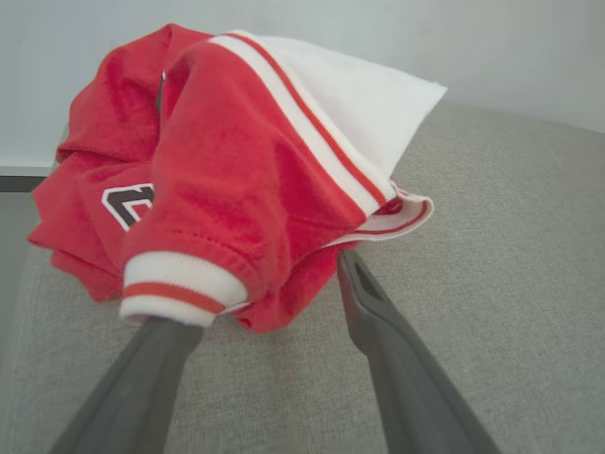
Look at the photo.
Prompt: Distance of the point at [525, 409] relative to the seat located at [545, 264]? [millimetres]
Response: ~98 millimetres

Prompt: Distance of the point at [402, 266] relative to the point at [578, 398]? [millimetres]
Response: ~106 millimetres

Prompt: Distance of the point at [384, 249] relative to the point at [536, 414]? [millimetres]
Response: ~103 millimetres

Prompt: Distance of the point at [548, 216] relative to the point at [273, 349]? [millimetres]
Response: ~225 millimetres

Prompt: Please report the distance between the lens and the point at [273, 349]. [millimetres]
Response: ~123 millimetres

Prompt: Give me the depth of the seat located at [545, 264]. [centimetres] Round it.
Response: ~19 centimetres

